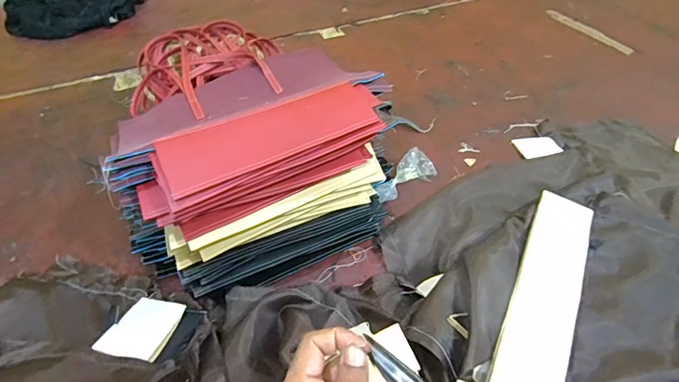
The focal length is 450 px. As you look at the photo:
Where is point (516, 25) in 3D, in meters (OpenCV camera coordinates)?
(0.595, -0.558, 1.478)

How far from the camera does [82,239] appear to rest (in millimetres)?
817

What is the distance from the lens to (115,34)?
5.209ft

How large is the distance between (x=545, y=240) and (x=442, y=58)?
0.775 meters

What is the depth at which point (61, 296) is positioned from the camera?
0.685 meters

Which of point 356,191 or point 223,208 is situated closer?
point 223,208

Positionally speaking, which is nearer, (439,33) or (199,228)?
(199,228)

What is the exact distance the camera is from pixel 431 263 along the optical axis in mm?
724

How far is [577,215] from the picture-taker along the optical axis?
71.0cm

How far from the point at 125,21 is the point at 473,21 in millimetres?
1305

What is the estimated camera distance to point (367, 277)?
2.446 ft

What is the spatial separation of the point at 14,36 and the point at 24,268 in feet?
4.107

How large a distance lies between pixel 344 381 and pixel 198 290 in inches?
17.23

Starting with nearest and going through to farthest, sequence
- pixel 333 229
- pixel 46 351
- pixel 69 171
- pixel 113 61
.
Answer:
pixel 46 351
pixel 333 229
pixel 69 171
pixel 113 61

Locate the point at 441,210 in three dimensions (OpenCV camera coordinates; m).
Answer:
(0.182, 0.034, 0.805)

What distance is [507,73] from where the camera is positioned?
48.91 inches

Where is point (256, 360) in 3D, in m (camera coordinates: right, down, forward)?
(-0.107, 0.216, 0.581)

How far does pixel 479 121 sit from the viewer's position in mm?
1070

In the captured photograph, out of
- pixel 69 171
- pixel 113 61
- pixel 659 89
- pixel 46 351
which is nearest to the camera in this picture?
pixel 46 351

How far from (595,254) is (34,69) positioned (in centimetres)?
162.5

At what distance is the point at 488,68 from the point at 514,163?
458mm

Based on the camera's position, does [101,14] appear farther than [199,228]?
Yes

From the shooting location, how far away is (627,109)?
3.619ft
